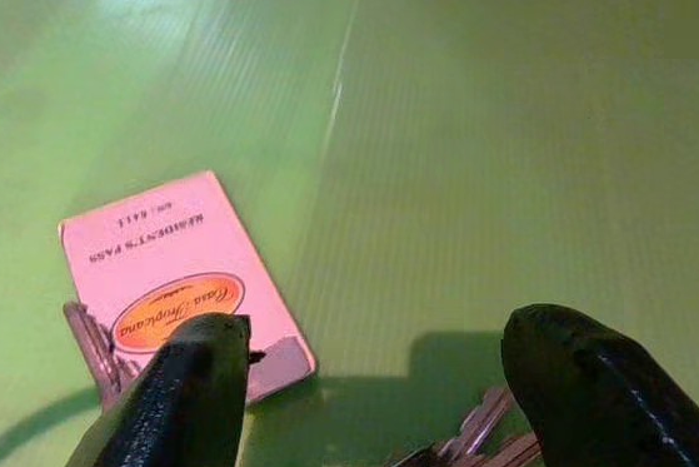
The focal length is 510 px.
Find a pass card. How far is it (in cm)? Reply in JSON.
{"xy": [183, 307], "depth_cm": 15.1}
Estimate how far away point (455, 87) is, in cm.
21.3
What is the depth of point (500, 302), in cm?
15.9
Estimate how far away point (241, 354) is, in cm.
9.5
